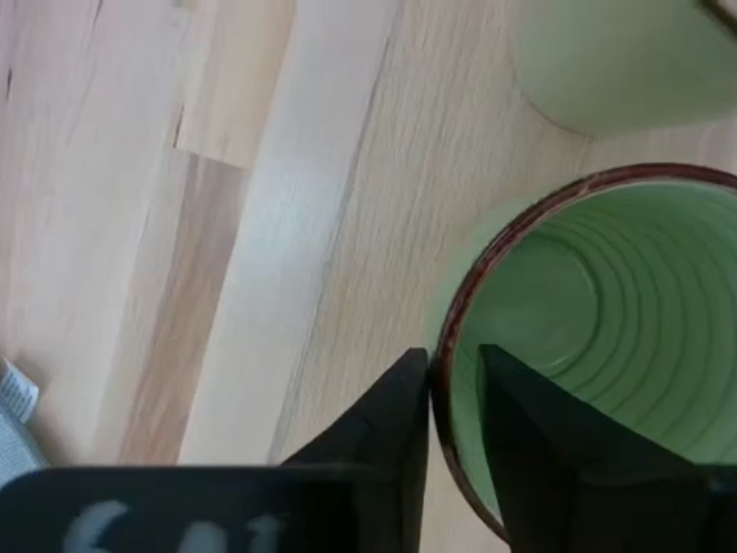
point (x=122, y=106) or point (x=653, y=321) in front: Point (x=653, y=321)
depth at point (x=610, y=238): 0.162 m
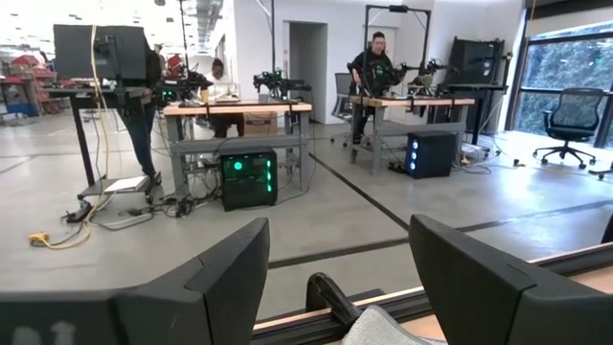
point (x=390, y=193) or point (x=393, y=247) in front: Point (x=393, y=247)
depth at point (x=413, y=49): 4.878 m
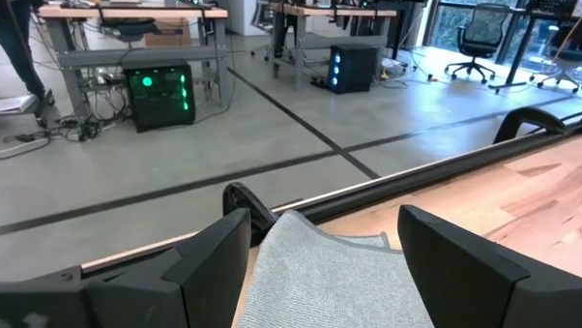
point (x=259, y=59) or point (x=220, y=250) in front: Point (x=220, y=250)
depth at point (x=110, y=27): 2.290 m
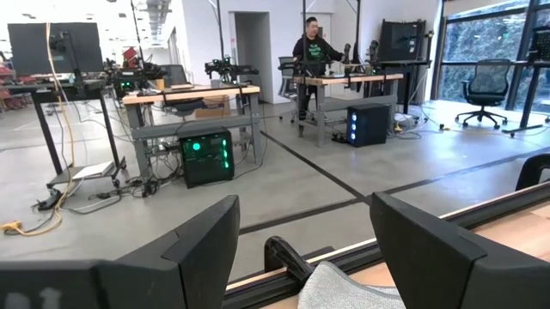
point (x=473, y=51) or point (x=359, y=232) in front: Point (x=359, y=232)
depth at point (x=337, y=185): 2.429 m
